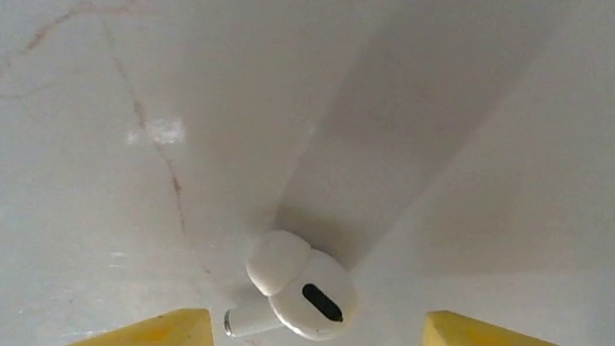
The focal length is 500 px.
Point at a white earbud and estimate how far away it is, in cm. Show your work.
Pixel: (308, 289)
Edge pixels: (251, 280), (348, 322)
Size in pixels = sqrt((348 - 251)^2 + (322 - 280)^2) = 106 px
Actual size: about 2.1 cm
Depth = focal length * actual size / size in pixels = 500 * 2.1 / 106 = 9.9 cm
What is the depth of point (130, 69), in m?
0.08
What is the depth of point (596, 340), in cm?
10.7
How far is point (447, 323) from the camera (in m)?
0.08
